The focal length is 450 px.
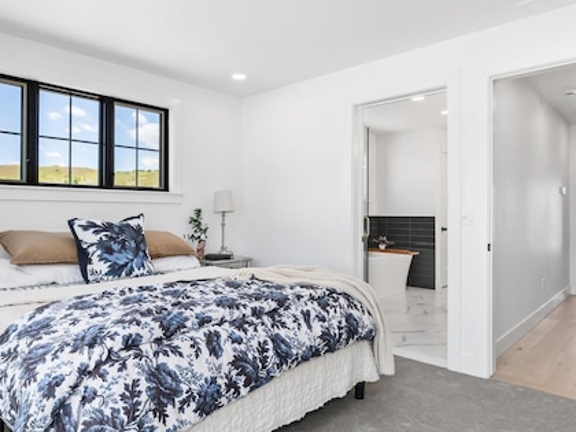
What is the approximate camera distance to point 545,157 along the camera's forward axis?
5.34m

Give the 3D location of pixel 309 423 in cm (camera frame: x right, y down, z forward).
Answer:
(11, 114, 252)

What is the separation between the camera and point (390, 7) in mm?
3014

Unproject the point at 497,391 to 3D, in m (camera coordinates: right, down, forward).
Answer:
(1.36, 1.15, 3.07)

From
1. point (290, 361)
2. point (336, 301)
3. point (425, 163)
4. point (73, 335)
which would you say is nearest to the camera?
point (73, 335)

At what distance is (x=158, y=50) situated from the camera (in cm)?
366

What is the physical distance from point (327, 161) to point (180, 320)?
284 cm

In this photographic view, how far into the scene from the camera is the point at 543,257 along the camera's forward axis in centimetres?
527

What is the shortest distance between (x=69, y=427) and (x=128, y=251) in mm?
1812

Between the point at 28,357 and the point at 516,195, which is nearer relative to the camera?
the point at 28,357

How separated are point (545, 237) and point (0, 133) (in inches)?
219

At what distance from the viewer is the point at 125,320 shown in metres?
1.74

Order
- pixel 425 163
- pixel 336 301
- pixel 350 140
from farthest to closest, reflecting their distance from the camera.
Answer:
pixel 425 163, pixel 350 140, pixel 336 301

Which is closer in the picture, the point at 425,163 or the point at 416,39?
the point at 416,39

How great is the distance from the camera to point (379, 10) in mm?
3049

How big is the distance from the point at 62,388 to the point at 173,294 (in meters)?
0.78

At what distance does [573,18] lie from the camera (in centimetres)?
303

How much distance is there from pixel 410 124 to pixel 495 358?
3.97m

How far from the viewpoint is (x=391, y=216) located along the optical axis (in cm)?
729

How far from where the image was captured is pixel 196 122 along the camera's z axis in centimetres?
470

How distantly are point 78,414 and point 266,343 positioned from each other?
0.87m

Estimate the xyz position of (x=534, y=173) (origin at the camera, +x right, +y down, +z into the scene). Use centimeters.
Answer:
(255, -44, 489)

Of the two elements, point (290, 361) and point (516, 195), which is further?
point (516, 195)
